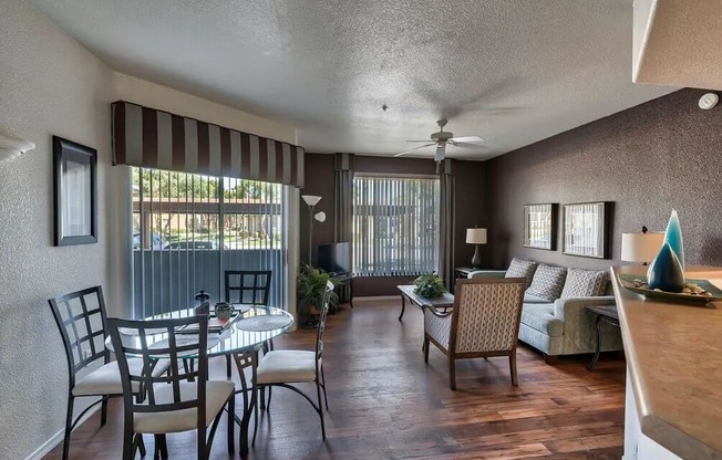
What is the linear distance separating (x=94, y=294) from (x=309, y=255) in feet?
11.6

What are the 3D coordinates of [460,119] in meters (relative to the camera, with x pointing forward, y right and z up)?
(4.29, 1.17, 1.30)

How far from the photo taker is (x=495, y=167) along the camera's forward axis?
21.7 feet

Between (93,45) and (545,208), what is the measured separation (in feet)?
17.4

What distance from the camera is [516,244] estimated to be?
19.6ft

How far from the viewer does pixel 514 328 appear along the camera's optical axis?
10.8 feet

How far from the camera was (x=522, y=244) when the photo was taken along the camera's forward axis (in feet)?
19.0

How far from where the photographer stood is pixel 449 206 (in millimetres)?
6641

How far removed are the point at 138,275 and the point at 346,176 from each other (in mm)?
3710

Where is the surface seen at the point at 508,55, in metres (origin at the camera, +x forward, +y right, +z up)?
(2.64, 1.07, 1.27)

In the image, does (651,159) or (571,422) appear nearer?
(571,422)

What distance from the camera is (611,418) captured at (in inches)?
105

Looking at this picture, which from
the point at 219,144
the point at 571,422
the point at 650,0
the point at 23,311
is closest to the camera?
the point at 650,0

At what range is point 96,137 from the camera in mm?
2801

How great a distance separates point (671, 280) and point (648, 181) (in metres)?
2.91

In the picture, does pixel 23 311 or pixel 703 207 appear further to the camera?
pixel 703 207

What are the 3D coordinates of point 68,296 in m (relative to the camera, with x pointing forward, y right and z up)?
(2.24, -1.81, -0.41)

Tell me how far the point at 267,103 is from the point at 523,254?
4428mm

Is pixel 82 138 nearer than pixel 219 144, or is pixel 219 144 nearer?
pixel 82 138

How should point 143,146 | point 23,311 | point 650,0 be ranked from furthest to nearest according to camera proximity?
point 143,146 > point 23,311 > point 650,0

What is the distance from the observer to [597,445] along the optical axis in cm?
235

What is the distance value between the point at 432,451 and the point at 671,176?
328 cm

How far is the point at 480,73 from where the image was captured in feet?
9.70
